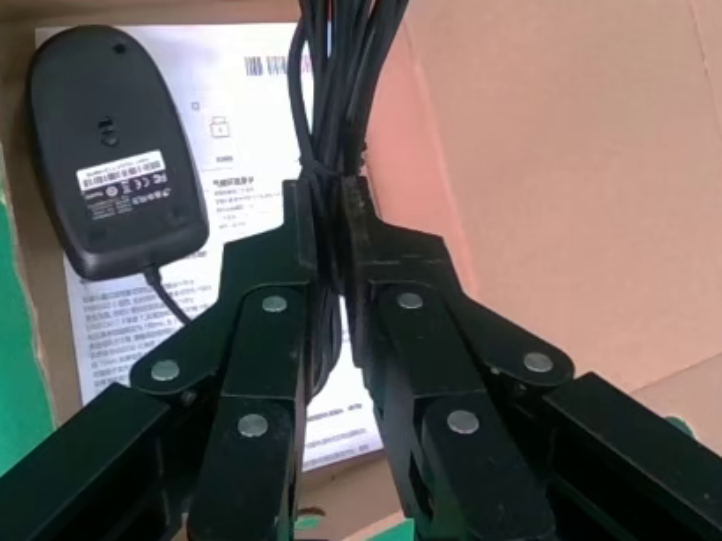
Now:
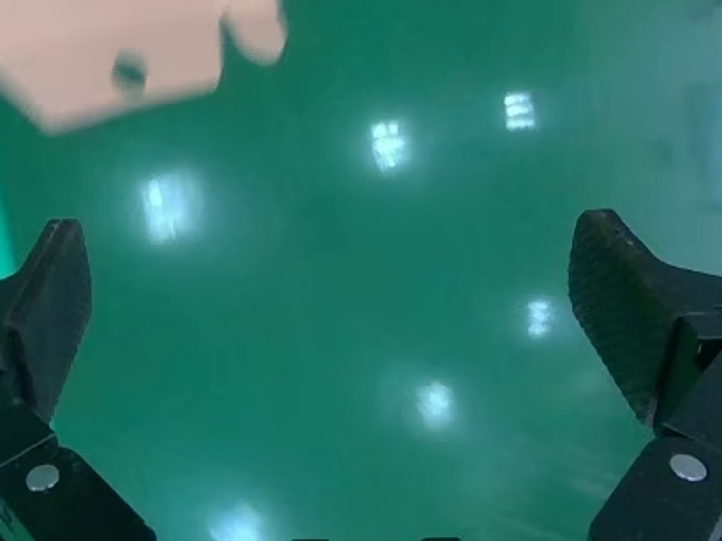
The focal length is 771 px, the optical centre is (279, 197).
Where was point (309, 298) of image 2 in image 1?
out of view
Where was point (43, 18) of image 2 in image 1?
hidden
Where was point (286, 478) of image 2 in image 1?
out of view
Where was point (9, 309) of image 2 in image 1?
on the gripper
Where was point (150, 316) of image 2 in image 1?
out of view
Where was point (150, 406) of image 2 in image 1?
out of view
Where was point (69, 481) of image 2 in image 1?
on the gripper
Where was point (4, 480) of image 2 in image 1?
on the gripper
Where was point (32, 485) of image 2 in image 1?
on the gripper
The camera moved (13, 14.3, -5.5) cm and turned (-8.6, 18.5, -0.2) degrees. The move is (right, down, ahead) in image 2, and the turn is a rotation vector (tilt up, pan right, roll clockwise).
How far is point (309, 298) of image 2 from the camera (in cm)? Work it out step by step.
In image 1: out of view, so can't triangulate
Depth ≈ 60.3 cm
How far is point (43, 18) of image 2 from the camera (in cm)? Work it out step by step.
In image 1: hidden, so can't triangulate
Depth ≈ 42.4 cm
